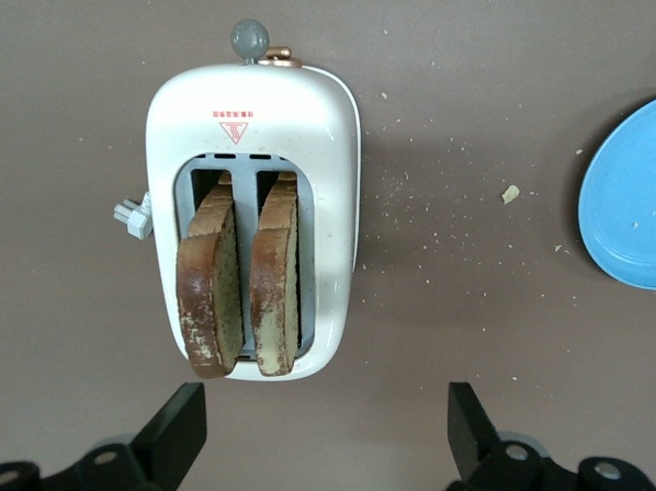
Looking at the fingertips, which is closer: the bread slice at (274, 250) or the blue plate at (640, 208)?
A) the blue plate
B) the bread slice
B)

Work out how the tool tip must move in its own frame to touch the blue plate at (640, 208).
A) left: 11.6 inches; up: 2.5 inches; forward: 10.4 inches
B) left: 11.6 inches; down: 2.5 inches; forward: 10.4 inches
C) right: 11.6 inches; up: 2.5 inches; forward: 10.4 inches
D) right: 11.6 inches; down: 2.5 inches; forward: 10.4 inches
C)

